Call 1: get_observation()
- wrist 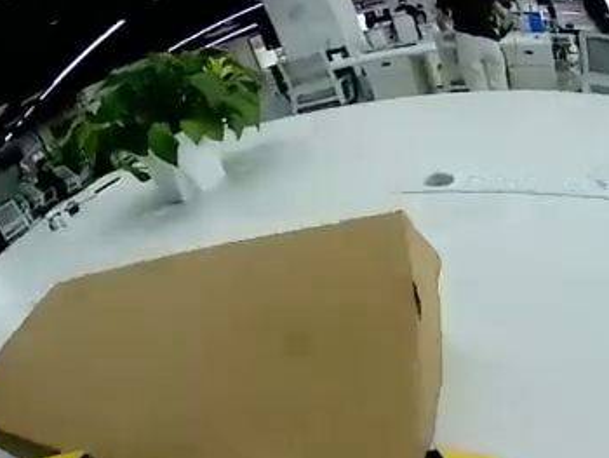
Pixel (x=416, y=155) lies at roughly 52.4 centimetres from the camera.
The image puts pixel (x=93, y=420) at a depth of 11.7 centimetres.
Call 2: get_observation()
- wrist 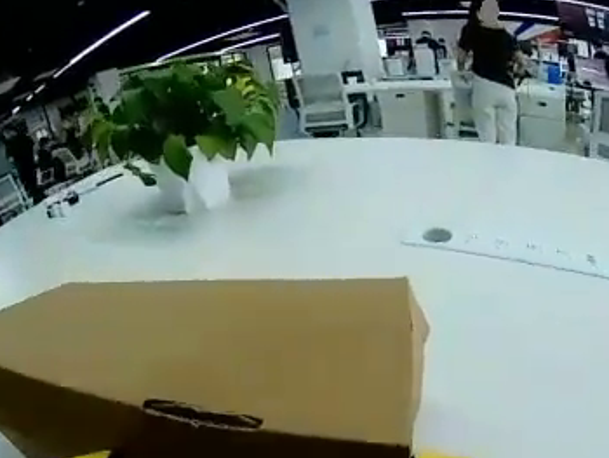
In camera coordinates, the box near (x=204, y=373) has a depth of 11.5 centimetres.
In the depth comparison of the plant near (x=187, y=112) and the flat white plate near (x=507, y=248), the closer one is the flat white plate.
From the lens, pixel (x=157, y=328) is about 15.6 centimetres away.
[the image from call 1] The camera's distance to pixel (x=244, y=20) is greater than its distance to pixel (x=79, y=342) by 522.8 centimetres.
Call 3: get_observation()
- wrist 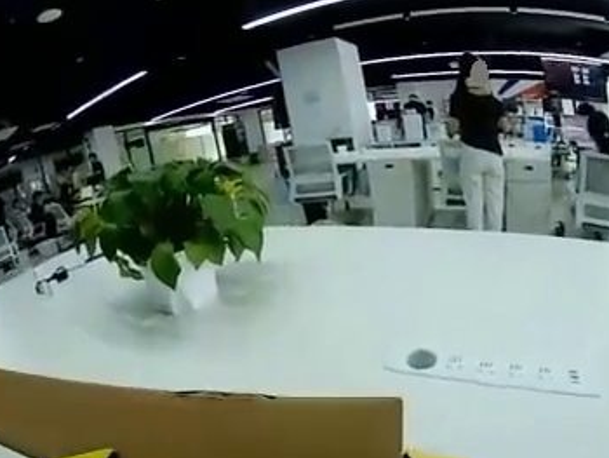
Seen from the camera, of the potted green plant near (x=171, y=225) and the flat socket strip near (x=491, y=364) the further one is the potted green plant.
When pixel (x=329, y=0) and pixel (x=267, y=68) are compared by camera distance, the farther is pixel (x=267, y=68).
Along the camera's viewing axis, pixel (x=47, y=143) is 535.2 centimetres out.
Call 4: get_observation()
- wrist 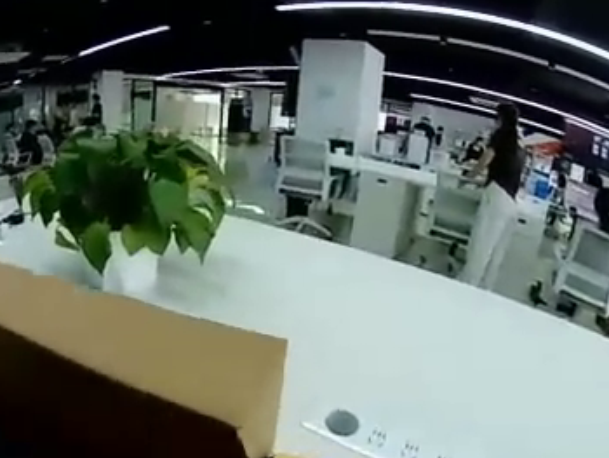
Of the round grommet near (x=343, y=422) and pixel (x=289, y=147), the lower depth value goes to the round grommet near (x=343, y=422).
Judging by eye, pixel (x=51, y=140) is 510.8 centimetres from the camera.
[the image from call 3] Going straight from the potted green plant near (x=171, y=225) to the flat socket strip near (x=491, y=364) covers 52.3 centimetres.
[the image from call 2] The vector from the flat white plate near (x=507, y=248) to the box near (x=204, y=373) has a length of 41.1 centimetres.
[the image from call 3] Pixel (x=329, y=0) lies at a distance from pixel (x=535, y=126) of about 317.8 centimetres.
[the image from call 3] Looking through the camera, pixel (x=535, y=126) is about 433.4 centimetres away.
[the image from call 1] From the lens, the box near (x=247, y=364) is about 12.3 centimetres away.
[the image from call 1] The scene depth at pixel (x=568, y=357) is 17.7 centimetres.
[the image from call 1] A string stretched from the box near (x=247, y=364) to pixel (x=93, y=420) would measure 7.3 centimetres.
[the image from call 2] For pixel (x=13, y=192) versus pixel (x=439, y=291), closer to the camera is pixel (x=439, y=291).
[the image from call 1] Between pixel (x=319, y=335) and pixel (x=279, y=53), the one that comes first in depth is pixel (x=319, y=335).
